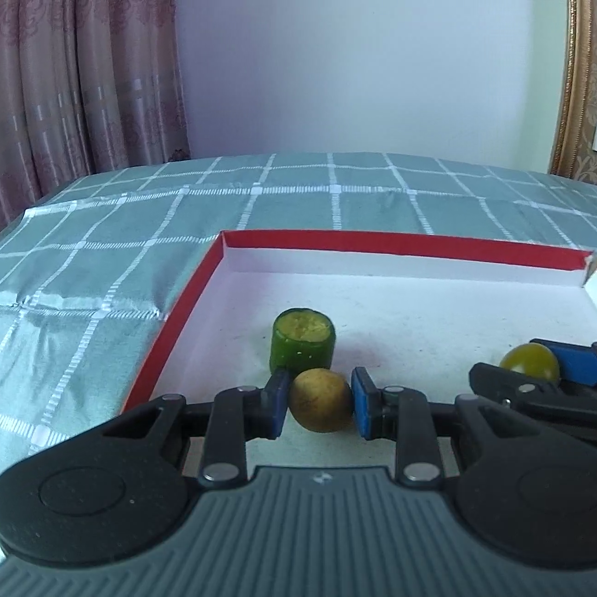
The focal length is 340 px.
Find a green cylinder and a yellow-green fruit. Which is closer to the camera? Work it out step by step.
Green cylinder: at (302, 340), depth ≈ 15.9 cm
Yellow-green fruit: at (320, 397), depth ≈ 13.0 cm
Comparison: 13.0 < 15.9
Closer to the camera: yellow-green fruit
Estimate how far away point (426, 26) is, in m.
0.71
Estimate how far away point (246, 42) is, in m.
0.85
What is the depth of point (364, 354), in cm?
19.0
